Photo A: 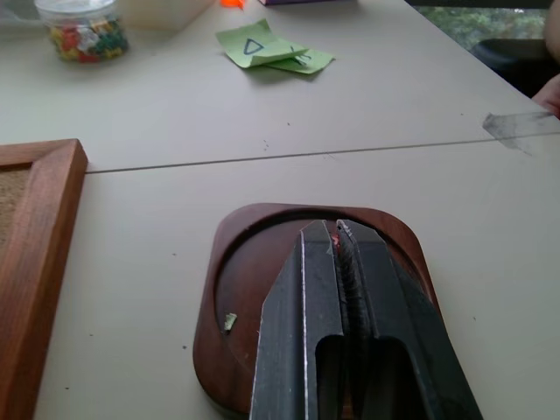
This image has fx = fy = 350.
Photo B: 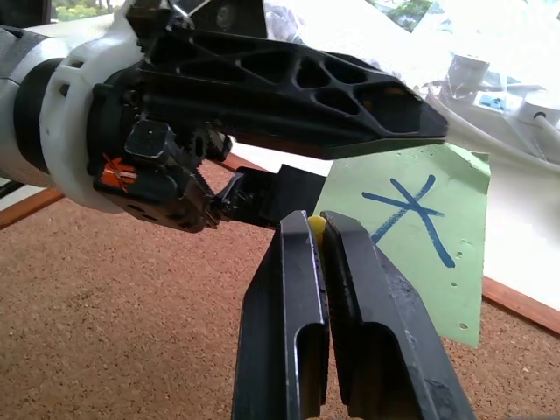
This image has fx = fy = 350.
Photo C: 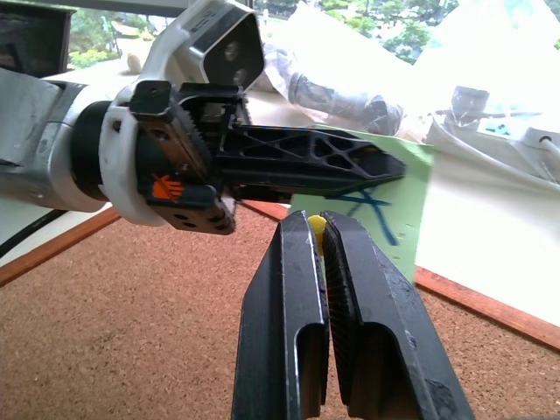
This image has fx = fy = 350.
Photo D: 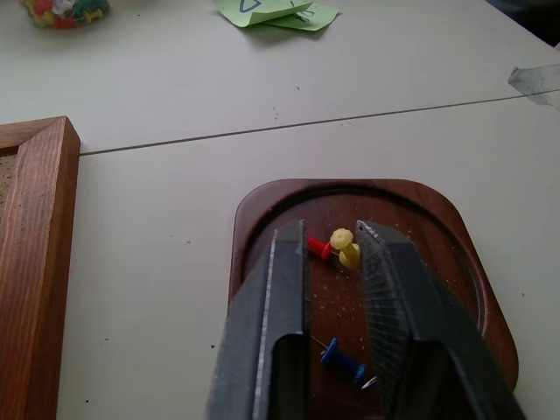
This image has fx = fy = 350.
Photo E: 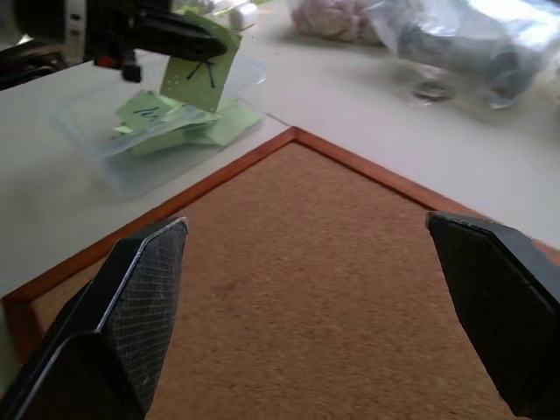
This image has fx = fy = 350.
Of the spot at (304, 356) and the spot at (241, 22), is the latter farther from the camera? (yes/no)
yes

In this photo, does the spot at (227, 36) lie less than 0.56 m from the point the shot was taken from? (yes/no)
yes

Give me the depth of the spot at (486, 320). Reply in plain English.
About 0.073 m from the camera.

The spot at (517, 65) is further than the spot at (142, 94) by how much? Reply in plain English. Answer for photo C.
0.187 m more distance.

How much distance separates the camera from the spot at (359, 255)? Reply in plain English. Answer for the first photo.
Depth: 0.072 m.

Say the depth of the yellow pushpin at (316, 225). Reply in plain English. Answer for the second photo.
Depth: 0.089 m.

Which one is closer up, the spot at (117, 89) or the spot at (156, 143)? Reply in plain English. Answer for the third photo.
The spot at (156, 143) is the nearer one.

